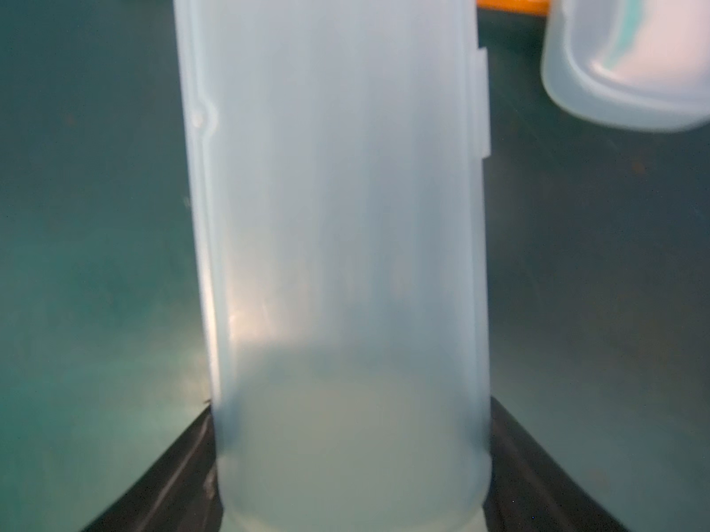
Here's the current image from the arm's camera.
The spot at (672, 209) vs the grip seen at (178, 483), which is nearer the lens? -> The grip seen at (178, 483).
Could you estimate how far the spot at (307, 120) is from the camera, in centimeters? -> About 7.8 centimeters.
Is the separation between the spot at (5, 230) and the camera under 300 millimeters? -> Yes.
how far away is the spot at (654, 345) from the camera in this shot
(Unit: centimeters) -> About 15.7 centimeters.
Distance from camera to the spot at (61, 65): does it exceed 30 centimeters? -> No.
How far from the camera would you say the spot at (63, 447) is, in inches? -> About 6.2 inches.
